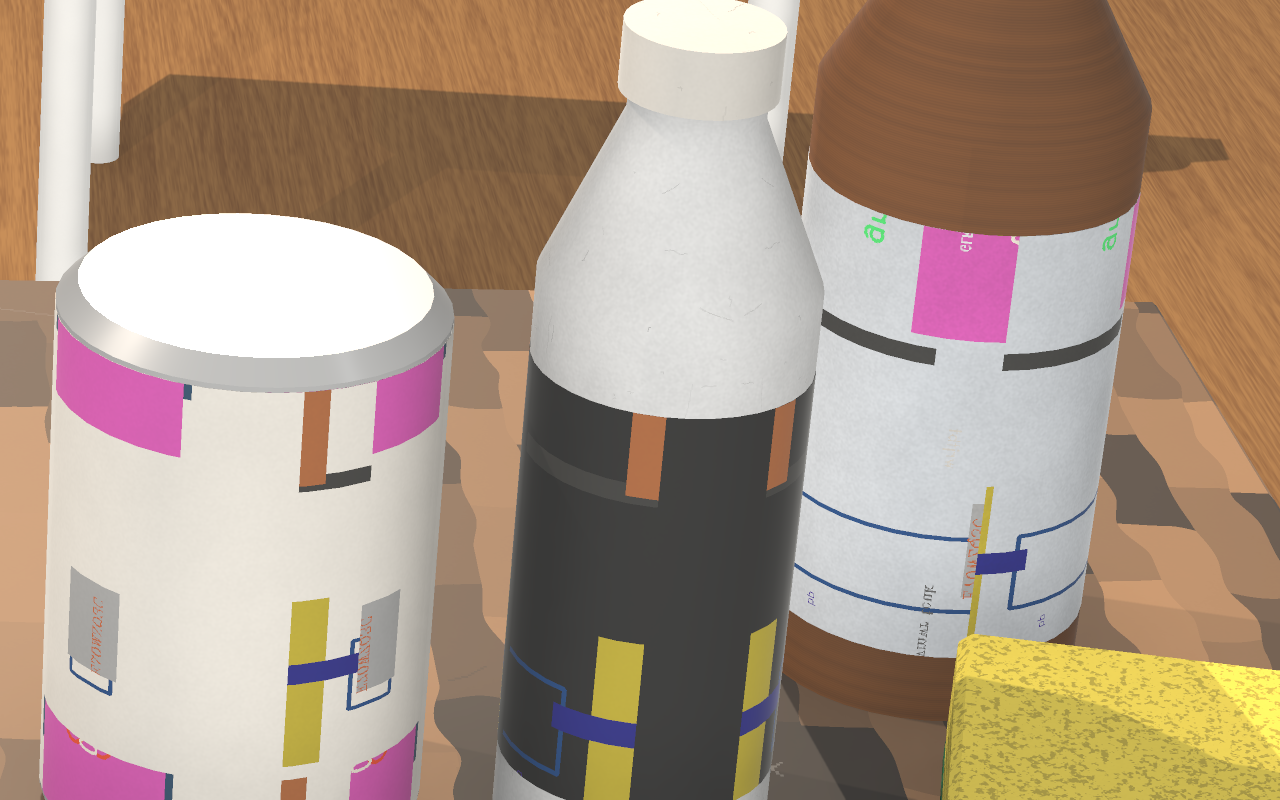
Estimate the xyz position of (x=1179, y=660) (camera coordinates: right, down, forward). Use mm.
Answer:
(108, 52, 895)

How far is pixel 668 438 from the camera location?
81.7 centimetres

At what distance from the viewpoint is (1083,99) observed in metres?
0.877

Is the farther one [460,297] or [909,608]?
[460,297]

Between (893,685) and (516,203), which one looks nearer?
(893,685)

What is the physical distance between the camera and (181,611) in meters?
0.815

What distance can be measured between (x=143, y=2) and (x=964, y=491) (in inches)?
89.12

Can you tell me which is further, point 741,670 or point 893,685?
point 893,685

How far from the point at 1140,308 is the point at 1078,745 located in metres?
0.289

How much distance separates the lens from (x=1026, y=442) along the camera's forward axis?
901 mm

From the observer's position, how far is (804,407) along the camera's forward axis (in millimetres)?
832

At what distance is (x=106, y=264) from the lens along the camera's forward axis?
0.828 metres

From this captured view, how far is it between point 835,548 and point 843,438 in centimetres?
2.5

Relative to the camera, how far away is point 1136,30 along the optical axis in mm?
3233

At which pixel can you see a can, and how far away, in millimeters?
(242, 514), 805 millimeters

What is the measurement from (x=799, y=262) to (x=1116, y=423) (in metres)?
0.262

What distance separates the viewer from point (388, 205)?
281.6 cm

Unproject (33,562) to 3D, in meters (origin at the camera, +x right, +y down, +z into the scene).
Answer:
(-0.130, 0.035, 0.954)
